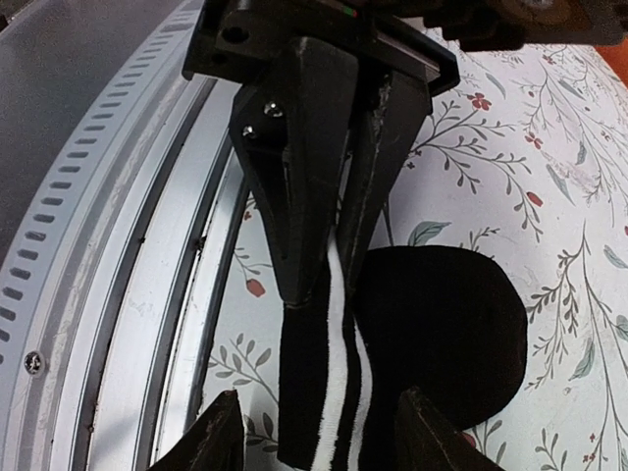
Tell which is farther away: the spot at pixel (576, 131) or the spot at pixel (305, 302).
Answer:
The spot at pixel (576, 131).
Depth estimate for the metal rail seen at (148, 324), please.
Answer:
12.0 cm.
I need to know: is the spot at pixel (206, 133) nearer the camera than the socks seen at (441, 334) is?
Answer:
No.
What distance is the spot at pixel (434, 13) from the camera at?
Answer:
6.9 cm.
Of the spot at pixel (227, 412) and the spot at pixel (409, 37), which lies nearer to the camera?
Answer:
The spot at pixel (227, 412).
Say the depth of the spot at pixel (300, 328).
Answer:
10.0 cm.
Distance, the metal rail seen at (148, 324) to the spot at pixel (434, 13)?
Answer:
14.4 cm.
